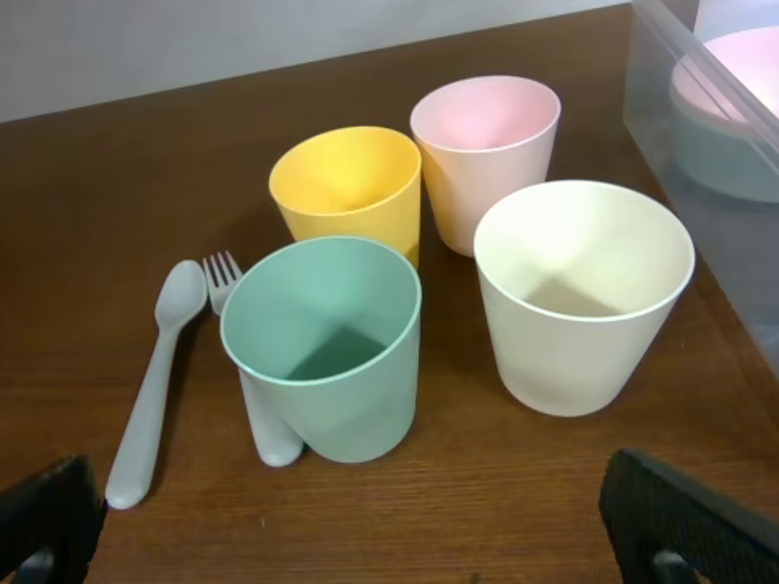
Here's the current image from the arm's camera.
Would a sideways shift to the camera's left take the gripper away from or toward the pink cup at pixel 482,120?
A: toward B: away from

B: away from

To line the yellow cup at pixel 346,176 up horizontally with the pink cup at pixel 482,120 in the image, which way should it not slide, right or left?
A: right B: left

B: left

